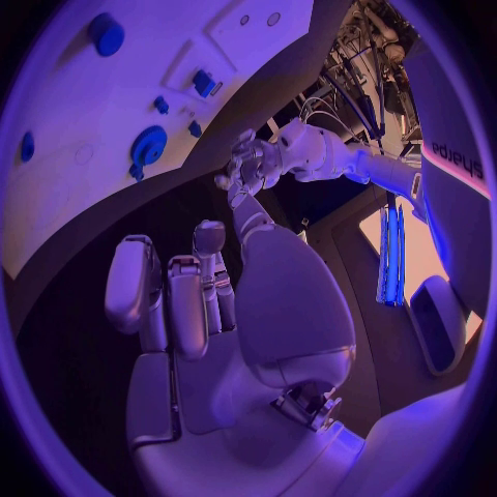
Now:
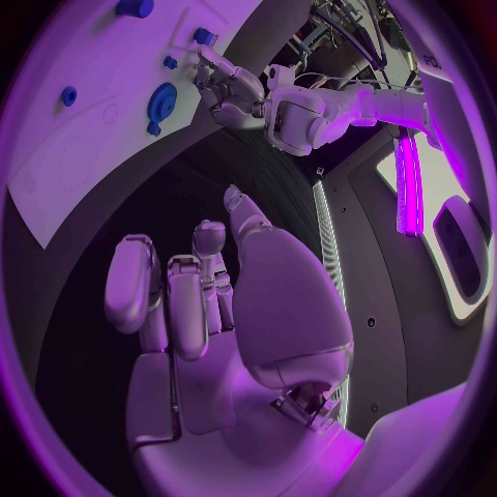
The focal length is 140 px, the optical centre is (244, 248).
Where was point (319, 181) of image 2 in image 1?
[303, 231]
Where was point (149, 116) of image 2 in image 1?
[132, 158]
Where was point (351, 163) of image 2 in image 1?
[336, 217]
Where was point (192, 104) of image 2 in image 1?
[184, 149]
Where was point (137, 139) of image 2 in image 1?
[116, 181]
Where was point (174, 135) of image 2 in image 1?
[161, 176]
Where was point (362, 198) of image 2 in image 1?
[344, 253]
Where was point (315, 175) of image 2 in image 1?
[300, 225]
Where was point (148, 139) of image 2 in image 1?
[130, 180]
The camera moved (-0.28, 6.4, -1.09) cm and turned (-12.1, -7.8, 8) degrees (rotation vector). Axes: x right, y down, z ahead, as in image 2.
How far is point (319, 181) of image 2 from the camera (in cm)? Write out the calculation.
In image 1: (303, 231)
Lens distortion: too large to triangulate
Depth by eye ≈ 290.4 cm
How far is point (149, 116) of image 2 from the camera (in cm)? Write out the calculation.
In image 1: (132, 158)
Lens distortion: too large to triangulate
Depth by eye ≈ 16.4 cm
